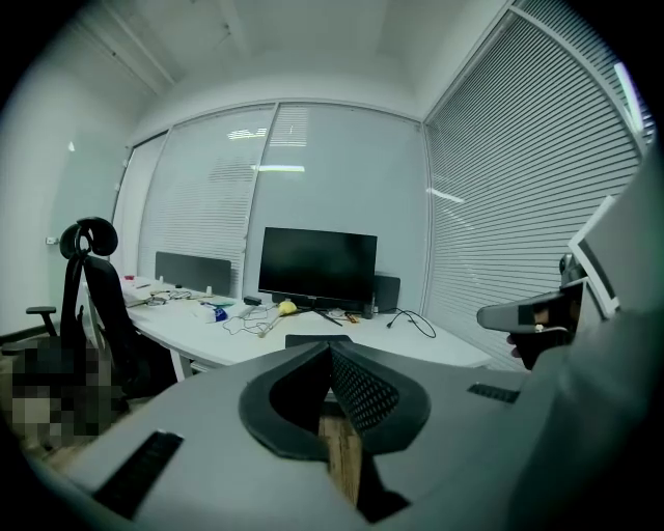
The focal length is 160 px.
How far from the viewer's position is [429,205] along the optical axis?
98.6 cm

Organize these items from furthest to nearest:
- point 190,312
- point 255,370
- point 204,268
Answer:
point 204,268 → point 190,312 → point 255,370

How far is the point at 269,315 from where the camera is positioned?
29.42 inches

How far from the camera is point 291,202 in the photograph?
96.5 centimetres

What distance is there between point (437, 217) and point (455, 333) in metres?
0.76

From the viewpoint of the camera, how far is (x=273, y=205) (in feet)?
3.15

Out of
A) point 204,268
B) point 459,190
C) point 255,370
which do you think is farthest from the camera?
point 204,268

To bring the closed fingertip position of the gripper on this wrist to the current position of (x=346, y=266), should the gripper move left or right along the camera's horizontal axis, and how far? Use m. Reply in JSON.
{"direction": "right", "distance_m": 0.071}

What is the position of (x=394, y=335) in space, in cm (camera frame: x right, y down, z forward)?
(29.7, 31.7, 66.0)

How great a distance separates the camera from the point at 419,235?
3.271ft

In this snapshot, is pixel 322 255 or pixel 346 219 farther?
pixel 346 219

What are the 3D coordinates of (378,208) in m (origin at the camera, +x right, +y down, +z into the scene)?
(0.318, -0.392, 0.985)

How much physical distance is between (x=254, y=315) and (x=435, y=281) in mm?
1119

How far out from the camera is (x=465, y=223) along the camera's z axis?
69.7 centimetres

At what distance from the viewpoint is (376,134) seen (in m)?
0.98

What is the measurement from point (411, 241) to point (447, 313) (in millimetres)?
524

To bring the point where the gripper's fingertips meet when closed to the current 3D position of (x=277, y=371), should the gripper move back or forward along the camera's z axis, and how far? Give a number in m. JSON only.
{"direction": "back", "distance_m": 0.045}

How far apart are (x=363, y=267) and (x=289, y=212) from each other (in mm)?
589

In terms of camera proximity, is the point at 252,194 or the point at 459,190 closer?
the point at 459,190

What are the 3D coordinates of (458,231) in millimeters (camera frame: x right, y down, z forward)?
(744, -208, 753)

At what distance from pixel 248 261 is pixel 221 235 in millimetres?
289

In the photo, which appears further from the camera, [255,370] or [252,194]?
[252,194]

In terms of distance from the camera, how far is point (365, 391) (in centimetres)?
6.8

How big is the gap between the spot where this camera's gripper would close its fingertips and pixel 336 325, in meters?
0.67

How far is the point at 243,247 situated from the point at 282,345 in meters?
0.73

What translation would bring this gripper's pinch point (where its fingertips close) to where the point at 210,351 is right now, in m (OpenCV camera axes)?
(-0.373, 0.201, 0.261)

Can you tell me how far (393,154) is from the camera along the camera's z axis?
0.98m
